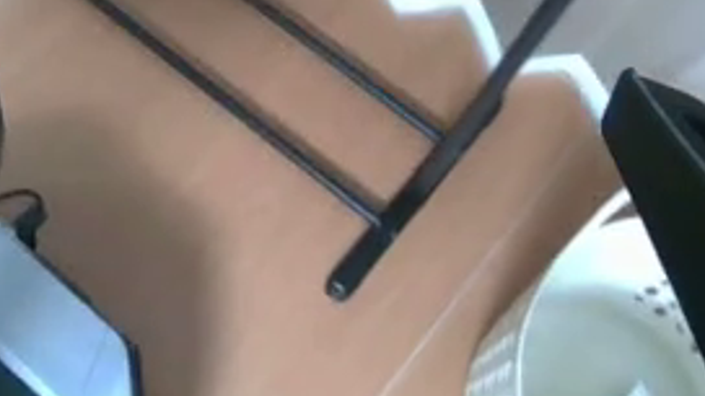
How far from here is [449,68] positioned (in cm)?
132.9

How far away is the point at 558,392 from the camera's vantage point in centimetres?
115.2

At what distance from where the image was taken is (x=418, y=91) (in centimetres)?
131.0

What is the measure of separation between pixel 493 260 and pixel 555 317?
0.133 metres

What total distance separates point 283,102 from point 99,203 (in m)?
0.316

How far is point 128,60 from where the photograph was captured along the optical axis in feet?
4.082

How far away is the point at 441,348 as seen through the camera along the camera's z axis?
1.207m

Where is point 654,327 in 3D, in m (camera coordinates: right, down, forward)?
(0.391, 0.169, 1.171)

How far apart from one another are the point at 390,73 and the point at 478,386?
48.8 centimetres

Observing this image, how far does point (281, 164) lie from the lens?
4.072 ft

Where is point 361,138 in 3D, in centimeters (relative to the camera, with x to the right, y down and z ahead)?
(0.9, -9.0, 127.1)

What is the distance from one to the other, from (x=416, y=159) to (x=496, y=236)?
0.533 feet

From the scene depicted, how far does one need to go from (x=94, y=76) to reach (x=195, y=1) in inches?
7.90

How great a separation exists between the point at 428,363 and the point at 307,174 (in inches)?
12.51

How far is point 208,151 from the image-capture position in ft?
4.025

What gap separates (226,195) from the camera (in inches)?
47.83

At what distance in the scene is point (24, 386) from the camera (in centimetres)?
86.7

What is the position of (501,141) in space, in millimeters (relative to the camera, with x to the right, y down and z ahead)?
(221, -88, 1310)

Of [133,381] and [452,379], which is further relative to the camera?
[452,379]
